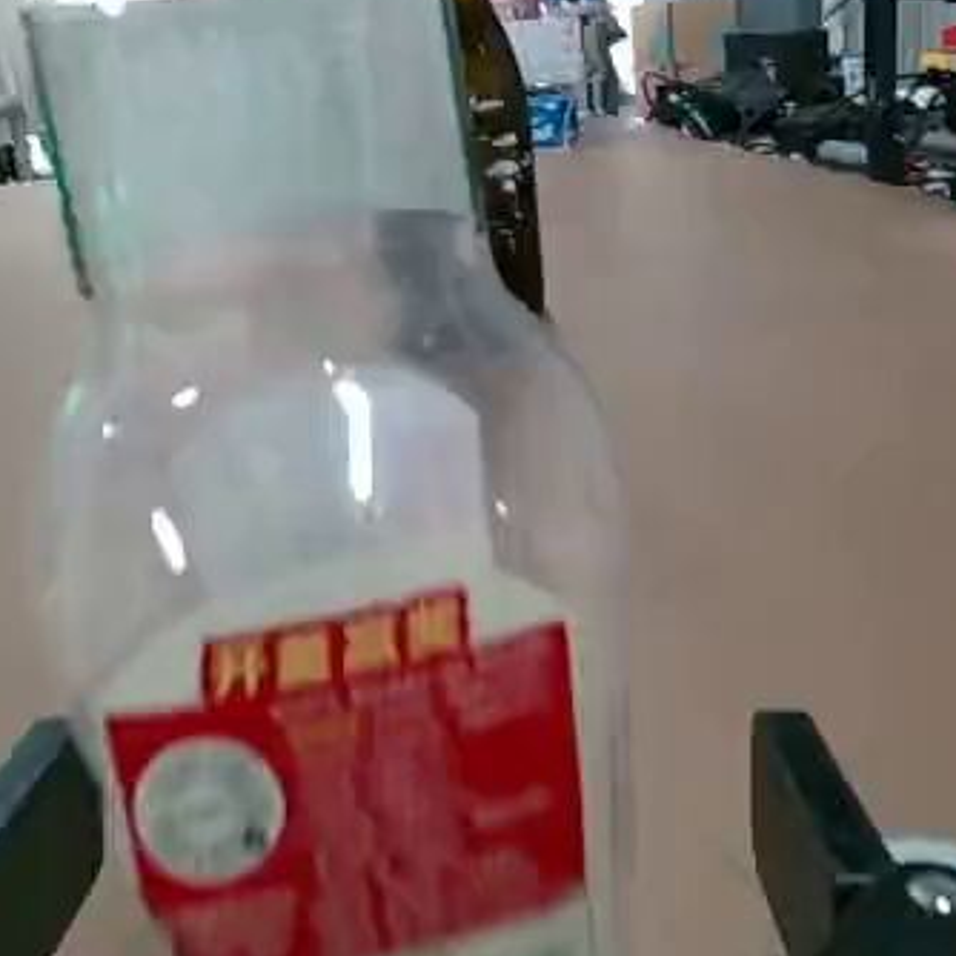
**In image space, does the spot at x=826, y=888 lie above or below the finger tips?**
Below.

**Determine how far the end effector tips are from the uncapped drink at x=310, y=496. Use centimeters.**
6.9 centimeters.

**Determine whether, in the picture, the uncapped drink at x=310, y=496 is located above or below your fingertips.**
Above.

